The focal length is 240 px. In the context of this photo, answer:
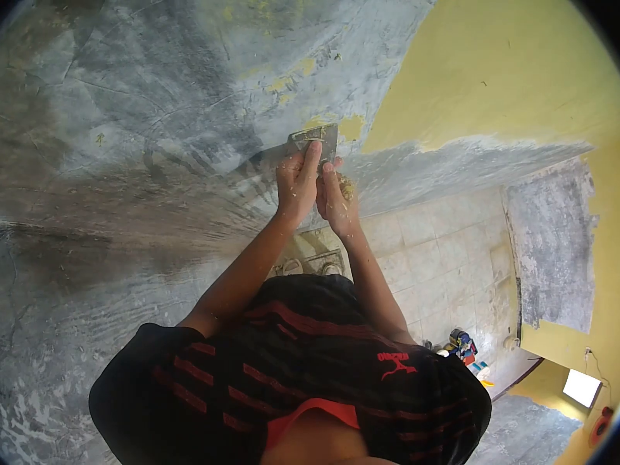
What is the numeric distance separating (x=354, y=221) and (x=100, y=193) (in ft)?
1.493

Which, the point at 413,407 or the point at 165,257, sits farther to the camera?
the point at 165,257

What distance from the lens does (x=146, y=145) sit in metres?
0.234

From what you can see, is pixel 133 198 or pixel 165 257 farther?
pixel 165 257

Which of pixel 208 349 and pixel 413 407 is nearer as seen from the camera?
pixel 413 407

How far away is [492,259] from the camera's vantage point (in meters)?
2.318

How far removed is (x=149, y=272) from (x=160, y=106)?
64.1 centimetres

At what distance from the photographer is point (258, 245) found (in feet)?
1.265

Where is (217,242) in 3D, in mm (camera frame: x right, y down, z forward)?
(-524, 52, 1293)

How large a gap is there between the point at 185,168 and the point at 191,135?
0.104 m

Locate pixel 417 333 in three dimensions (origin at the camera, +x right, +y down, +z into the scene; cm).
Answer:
(119.8, 108.6, 226.4)

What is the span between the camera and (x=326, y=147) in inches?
14.28

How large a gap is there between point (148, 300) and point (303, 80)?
0.715 metres

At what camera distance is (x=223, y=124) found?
0.262 metres

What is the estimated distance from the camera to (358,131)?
38.2 cm

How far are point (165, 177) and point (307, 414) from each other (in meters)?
0.394

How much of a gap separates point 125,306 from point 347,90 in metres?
0.686

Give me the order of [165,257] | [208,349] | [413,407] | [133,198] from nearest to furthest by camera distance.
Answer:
[413,407]
[208,349]
[133,198]
[165,257]

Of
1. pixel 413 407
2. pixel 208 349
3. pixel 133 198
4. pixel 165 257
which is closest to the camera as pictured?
pixel 413 407

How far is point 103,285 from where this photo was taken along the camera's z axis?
0.412 metres

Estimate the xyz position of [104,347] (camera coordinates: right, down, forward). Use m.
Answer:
(-0.467, 0.261, 0.343)

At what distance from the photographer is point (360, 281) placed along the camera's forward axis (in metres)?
0.417

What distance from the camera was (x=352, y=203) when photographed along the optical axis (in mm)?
394
